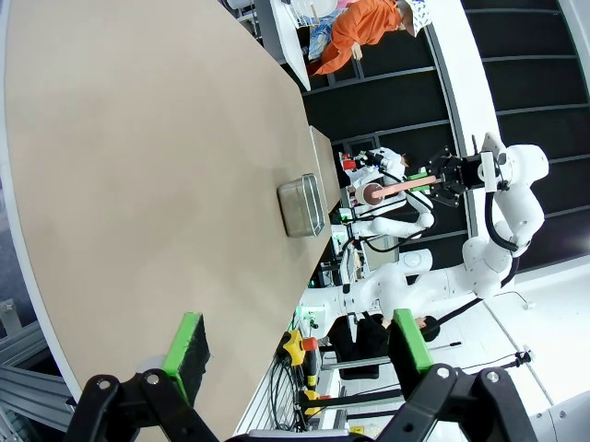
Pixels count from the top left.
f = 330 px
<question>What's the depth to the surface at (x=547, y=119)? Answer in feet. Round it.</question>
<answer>12 feet</answer>
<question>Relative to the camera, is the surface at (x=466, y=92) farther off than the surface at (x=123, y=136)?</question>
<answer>yes</answer>
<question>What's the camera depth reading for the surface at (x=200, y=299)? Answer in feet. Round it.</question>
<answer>1 foot</answer>
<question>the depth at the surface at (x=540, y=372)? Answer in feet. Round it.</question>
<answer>8 feet</answer>
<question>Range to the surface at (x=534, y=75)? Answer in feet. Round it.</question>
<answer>12 feet</answer>
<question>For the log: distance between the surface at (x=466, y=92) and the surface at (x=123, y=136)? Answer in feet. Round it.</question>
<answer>16 feet</answer>
